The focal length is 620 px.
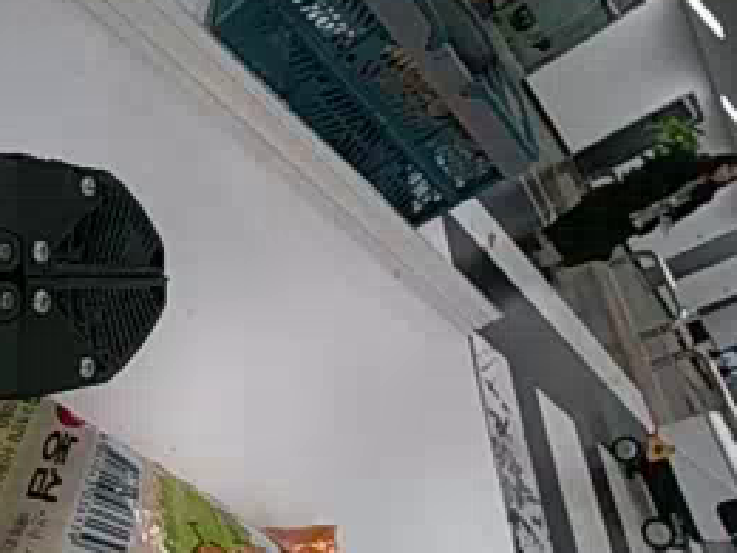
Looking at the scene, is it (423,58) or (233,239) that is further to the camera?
(423,58)

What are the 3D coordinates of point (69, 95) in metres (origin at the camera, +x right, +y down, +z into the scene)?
(-0.171, -0.104, 0.345)

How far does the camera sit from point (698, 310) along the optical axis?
14424 mm

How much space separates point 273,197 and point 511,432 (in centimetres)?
260.3

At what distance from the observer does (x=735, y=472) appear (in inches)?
151.08

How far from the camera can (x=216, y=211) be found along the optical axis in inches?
16.19

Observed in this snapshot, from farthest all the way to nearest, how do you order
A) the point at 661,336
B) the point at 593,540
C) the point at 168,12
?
the point at 661,336 > the point at 593,540 > the point at 168,12

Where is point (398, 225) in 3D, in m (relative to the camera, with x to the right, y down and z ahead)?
(0.027, -0.048, 0.574)

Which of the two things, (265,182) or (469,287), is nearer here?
(265,182)

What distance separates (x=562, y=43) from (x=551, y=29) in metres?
0.296

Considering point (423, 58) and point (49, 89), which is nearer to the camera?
point (49, 89)

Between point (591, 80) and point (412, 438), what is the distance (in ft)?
35.011

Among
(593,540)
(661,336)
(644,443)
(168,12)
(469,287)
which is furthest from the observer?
(661,336)

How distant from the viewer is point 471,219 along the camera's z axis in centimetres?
393.6

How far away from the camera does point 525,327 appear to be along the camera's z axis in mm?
3837

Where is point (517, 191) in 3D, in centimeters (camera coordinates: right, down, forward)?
(137.0, -78.8, 572.0)

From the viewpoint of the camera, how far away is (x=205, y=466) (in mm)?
309

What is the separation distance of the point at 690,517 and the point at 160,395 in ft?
14.628

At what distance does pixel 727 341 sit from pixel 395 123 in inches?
628.86

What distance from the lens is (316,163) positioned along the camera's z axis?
50.8cm

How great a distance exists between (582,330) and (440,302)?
499.1 centimetres

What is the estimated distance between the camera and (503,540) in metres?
0.537

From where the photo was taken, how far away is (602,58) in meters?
9.723
